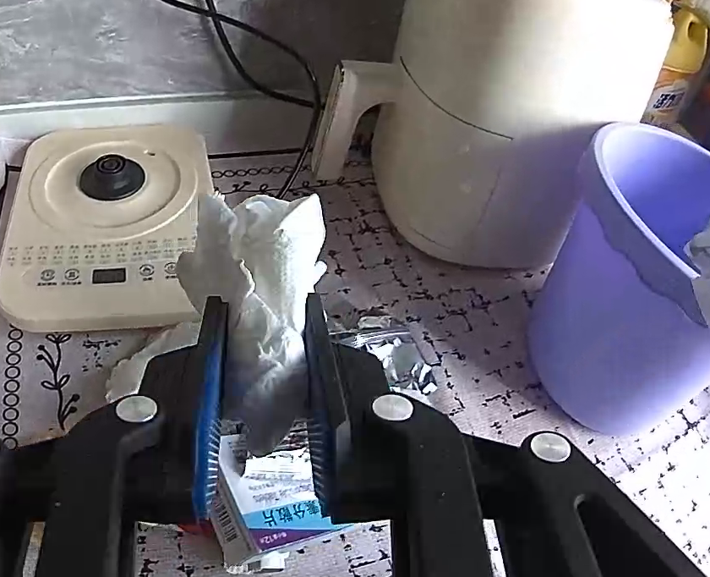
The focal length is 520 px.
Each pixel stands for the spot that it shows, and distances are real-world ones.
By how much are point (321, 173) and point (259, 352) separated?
1.179 feet

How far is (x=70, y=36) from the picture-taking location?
1.210ft

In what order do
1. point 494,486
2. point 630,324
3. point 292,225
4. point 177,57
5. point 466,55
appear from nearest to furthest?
point 494,486 < point 292,225 < point 630,324 < point 466,55 < point 177,57

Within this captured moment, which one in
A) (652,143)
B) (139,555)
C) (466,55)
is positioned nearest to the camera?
(139,555)

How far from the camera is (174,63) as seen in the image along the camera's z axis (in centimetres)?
43.0

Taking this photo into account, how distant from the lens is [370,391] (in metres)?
0.095

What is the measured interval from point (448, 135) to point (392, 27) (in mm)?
194

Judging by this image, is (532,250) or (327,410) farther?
(532,250)

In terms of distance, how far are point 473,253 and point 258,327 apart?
337 mm

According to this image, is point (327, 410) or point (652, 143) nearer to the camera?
point (327, 410)

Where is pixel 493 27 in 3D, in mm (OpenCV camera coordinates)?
(95, -160, 296)

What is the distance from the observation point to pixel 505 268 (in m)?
0.457

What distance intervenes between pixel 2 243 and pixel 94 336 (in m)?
0.129

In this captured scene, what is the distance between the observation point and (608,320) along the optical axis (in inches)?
11.65

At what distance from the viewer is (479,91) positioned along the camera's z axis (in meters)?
0.329

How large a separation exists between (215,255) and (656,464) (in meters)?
0.384

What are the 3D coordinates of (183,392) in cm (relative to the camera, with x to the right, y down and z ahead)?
(-2.9, 1.9, 8.7)

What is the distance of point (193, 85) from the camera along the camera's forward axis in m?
0.453

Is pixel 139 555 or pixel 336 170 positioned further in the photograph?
pixel 336 170

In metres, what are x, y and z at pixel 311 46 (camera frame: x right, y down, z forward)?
(-0.038, -0.233, 0.467)

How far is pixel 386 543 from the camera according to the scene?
0.929 feet

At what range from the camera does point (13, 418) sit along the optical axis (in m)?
0.271

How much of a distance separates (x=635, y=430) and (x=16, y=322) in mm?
442
